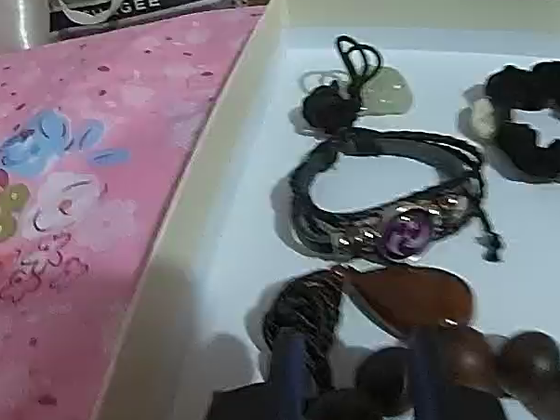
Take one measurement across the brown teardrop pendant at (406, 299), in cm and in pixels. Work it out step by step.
Actual span ≈ 3.3 cm
Edge pixels: (360, 303), (472, 295)
Span in the image = √((472 − 360)² + (303 − 295)²) = 112 px
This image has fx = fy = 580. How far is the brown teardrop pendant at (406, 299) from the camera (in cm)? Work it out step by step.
Depth = focal length × actual span ÷ span in the image = 580 × 3.3 ÷ 112 = 17.1 cm
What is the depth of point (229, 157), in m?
0.205
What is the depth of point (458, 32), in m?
0.260
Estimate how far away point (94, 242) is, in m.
0.195
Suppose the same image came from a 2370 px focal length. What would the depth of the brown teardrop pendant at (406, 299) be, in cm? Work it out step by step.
Depth = focal length × actual span ÷ span in the image = 2370 × 3.3 ÷ 112 = 69.8 cm
